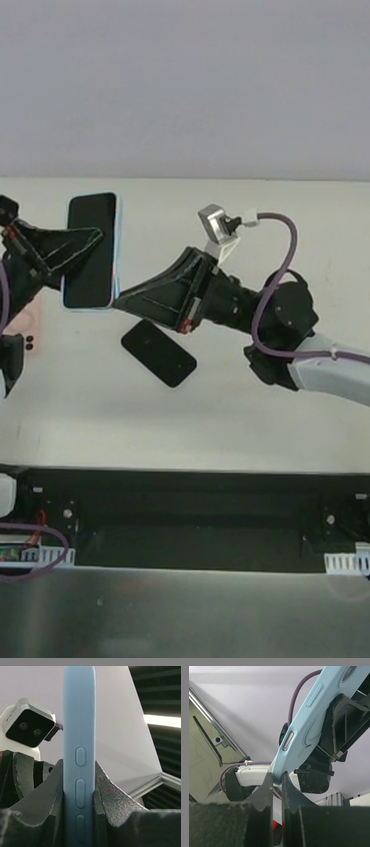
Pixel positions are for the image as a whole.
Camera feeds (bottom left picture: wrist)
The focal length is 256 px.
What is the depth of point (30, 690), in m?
0.846
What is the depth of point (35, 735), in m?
0.286
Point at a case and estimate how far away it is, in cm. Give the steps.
Location: (79, 704)
Opposite edges: (63, 774), (94, 774)
Size in the image = 94 - 63 = 31 px
True size ≈ 1.1 cm
Distance from the camera = focal length * true size / size in the image = 256 * 1.1 / 31 = 9.1 cm
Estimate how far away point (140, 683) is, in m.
3.198
